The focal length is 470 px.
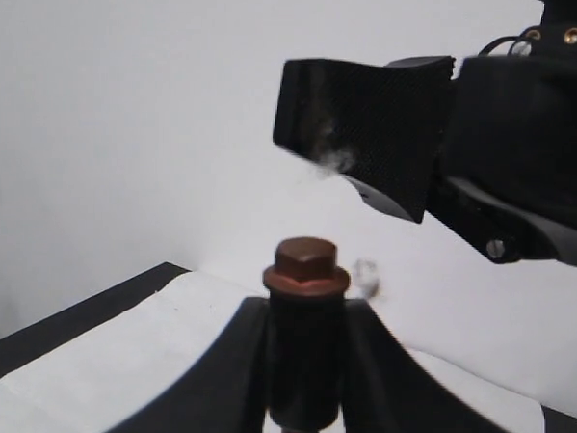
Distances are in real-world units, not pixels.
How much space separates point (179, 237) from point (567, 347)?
617 millimetres

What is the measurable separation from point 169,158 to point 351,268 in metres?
0.353

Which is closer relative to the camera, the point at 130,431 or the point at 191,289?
the point at 130,431

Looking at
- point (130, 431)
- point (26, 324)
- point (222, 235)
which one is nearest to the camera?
point (130, 431)

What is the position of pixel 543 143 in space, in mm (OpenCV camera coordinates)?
(55, -16, 103)

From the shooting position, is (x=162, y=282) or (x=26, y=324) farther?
(x=26, y=324)

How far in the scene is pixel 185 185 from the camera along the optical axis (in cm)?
80.6

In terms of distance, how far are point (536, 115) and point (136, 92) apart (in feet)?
2.517

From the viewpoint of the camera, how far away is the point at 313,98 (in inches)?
4.54

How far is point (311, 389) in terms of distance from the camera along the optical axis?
10.9 centimetres

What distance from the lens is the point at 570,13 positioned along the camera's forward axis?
16.5 centimetres

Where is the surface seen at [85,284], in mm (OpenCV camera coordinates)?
(-424, 142, 1013)

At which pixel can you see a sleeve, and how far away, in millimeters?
(304, 373), 108 millimeters

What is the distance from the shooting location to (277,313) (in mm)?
107

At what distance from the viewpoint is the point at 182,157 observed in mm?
787

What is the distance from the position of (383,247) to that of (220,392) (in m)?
0.624

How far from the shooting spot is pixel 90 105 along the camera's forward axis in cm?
83.9

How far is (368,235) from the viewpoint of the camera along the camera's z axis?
2.251ft
